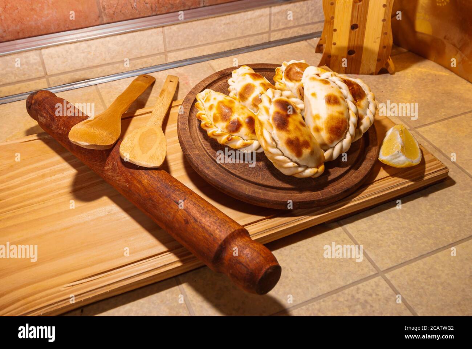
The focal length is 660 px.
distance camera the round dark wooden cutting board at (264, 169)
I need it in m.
roughly 0.855 m
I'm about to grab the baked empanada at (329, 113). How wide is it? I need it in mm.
roughly 65 mm
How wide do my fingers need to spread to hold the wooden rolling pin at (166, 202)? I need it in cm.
roughly 5.4 cm
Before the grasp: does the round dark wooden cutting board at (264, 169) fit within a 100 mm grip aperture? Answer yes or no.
no
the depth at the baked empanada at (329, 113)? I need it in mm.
roughly 830 mm
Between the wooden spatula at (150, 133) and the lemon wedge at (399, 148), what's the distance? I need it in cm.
roughly 33.2 cm
